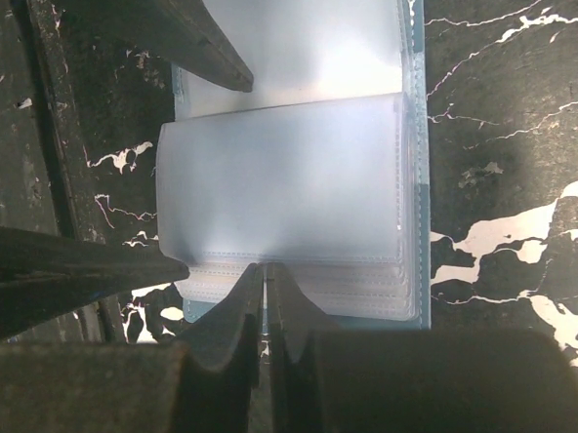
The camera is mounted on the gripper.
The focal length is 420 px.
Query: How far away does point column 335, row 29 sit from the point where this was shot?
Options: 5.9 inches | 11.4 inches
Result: 5.9 inches
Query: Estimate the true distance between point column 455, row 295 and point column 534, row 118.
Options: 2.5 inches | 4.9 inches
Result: 2.5 inches
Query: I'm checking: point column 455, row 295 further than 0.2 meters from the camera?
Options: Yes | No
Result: No
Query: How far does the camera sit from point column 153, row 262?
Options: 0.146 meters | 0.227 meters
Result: 0.146 meters
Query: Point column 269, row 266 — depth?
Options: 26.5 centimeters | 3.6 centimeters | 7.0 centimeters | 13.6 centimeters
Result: 13.6 centimeters
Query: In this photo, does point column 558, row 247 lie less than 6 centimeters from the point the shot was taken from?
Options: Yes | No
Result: No
